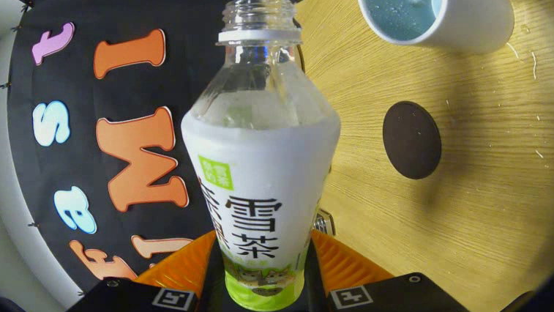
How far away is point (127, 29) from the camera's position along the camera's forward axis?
637mm

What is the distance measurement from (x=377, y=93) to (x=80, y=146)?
0.948m

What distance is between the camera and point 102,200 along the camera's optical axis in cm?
70.8

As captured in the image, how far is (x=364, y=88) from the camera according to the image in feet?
1.075

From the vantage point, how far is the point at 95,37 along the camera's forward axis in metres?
0.617

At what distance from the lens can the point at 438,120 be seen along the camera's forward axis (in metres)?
0.210

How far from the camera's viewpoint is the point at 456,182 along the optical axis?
7.81 inches

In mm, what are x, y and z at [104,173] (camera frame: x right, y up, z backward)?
(-613, -92, -697)

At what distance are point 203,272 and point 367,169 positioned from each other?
1.067ft

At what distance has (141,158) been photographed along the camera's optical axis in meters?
0.709

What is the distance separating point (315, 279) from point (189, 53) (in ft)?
2.658

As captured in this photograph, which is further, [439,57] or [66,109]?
[66,109]

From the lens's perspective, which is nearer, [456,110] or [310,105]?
[310,105]

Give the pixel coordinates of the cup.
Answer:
(438, 1)

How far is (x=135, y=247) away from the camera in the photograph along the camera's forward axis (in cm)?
75.1

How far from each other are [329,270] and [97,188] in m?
0.913

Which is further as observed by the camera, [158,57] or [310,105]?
[158,57]

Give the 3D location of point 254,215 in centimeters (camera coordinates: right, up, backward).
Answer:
(-0.8, -2.5, -8.5)
